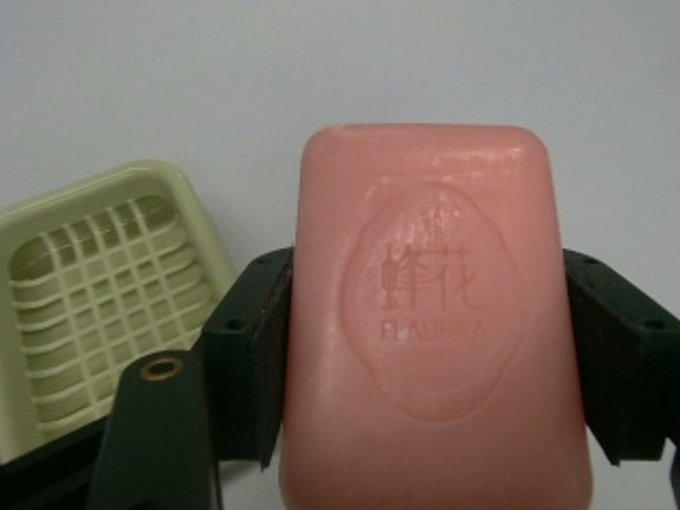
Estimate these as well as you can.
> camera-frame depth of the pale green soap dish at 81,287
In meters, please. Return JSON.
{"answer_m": 0.187}
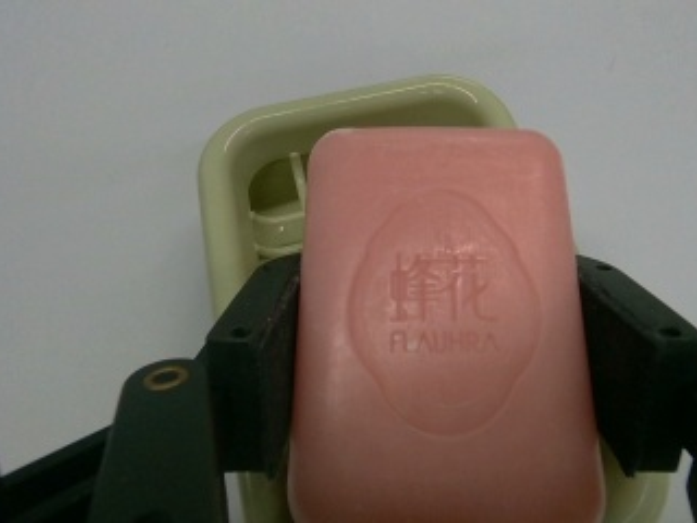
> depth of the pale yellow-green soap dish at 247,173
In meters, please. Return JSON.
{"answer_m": 0.132}
